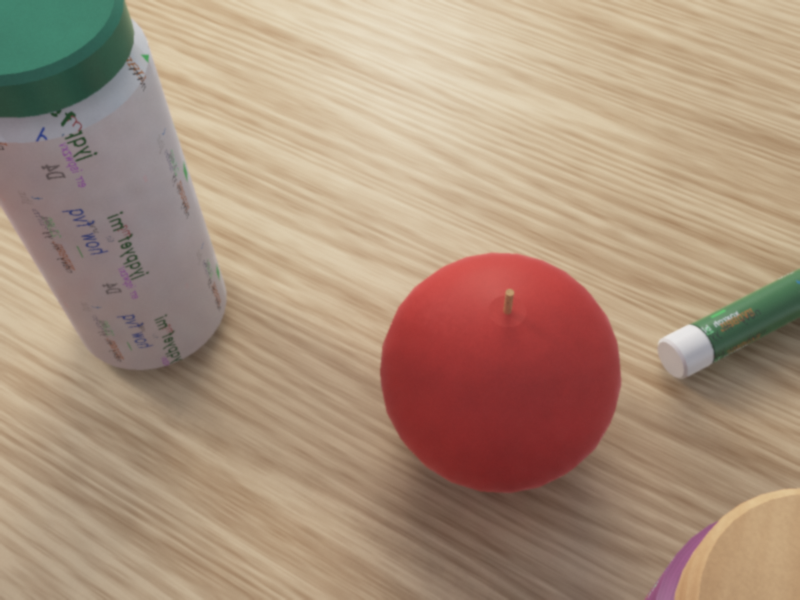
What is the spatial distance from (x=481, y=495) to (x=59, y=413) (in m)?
0.163

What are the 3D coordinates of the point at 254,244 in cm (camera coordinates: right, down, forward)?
(-6.2, -2.4, 38.8)

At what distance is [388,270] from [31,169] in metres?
0.161

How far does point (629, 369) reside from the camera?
0.350 meters

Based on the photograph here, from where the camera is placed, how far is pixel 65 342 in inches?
14.26

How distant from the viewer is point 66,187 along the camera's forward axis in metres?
0.260

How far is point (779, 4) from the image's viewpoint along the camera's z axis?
46.8cm

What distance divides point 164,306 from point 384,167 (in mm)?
134

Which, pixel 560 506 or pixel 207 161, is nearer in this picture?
pixel 560 506

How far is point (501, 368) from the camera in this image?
0.883ft

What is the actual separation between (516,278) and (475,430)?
50 mm

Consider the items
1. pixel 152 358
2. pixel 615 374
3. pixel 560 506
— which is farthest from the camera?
pixel 152 358

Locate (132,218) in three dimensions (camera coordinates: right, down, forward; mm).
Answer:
(-83, -25, 281)

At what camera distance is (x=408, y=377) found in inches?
11.11

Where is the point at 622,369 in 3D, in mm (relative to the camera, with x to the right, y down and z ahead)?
(86, 27, 350)

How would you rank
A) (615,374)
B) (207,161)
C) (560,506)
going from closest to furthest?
(615,374) → (560,506) → (207,161)

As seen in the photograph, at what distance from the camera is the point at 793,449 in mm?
329

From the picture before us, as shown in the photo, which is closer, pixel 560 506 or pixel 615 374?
pixel 615 374

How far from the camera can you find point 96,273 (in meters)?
0.295

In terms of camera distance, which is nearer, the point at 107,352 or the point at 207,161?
the point at 107,352

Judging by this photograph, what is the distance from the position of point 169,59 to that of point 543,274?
0.257 meters

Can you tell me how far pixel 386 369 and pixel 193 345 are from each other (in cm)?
9.2

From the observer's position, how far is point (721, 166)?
0.407 metres
